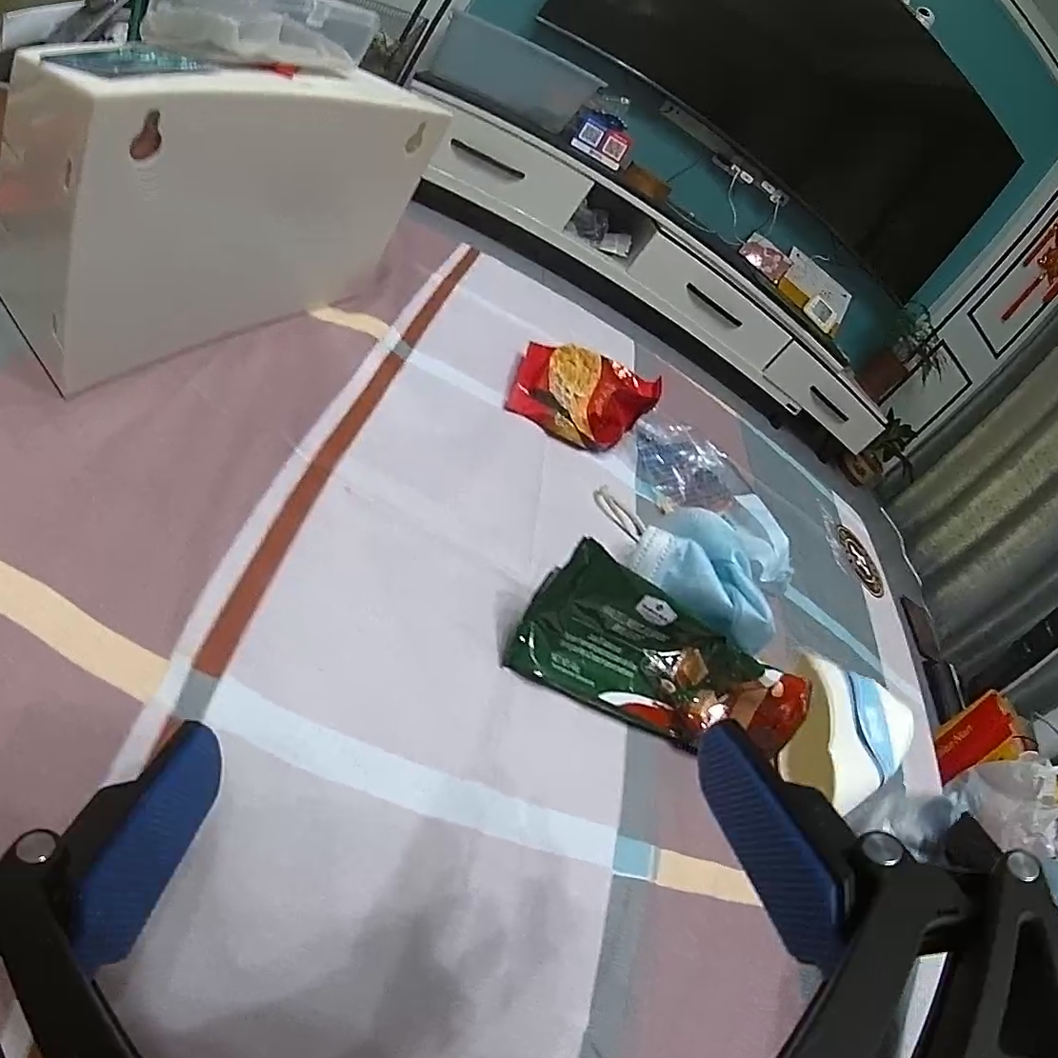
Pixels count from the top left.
the red snack bag at <576, 393> real width: 0.071 metres
measured depth of the white box: 0.182 metres
